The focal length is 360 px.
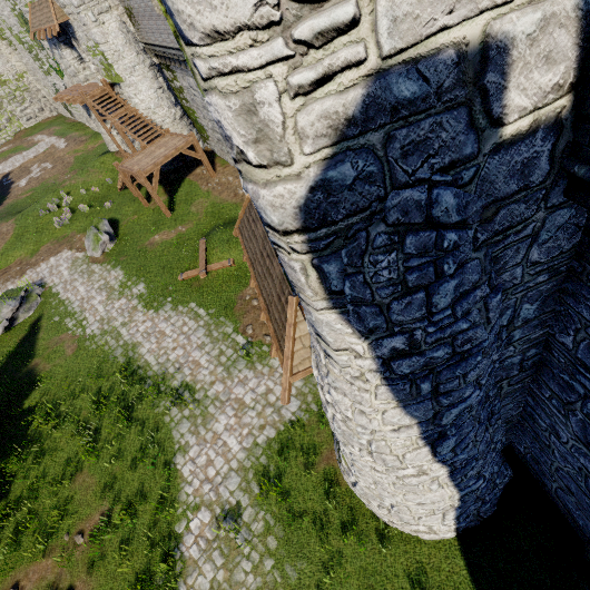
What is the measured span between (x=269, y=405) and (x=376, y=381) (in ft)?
26.7

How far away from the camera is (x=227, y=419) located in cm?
1225

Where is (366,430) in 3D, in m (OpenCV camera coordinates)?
(1.06, 1.97, 5.37)

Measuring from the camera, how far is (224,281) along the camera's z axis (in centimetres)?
1678

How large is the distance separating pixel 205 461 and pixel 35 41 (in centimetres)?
4489

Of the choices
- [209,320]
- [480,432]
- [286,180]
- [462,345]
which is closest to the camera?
[286,180]

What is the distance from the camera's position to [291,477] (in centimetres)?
1048

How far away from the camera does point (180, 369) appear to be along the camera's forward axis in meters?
14.2

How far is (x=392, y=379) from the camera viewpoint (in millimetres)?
4446

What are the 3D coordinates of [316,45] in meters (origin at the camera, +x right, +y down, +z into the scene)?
(0.13, -1.44, 1.96)

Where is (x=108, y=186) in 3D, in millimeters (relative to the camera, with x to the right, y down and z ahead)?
(-14606, -8596, 27818)

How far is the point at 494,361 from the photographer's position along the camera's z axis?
5457mm

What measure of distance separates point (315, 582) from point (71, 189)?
30163 millimetres

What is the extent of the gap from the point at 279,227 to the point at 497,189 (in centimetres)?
202

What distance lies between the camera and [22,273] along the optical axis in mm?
23347

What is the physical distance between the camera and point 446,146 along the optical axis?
2.67 meters

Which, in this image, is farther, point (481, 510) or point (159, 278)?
point (159, 278)

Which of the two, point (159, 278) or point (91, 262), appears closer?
point (159, 278)

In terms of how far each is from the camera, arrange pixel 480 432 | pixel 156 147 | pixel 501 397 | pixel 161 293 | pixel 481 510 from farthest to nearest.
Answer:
1. pixel 156 147
2. pixel 161 293
3. pixel 481 510
4. pixel 501 397
5. pixel 480 432

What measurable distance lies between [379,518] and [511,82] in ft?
32.1

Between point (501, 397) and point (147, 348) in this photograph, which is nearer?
point (501, 397)

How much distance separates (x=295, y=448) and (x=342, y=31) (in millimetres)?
10833

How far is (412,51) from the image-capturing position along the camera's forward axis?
6.98 feet
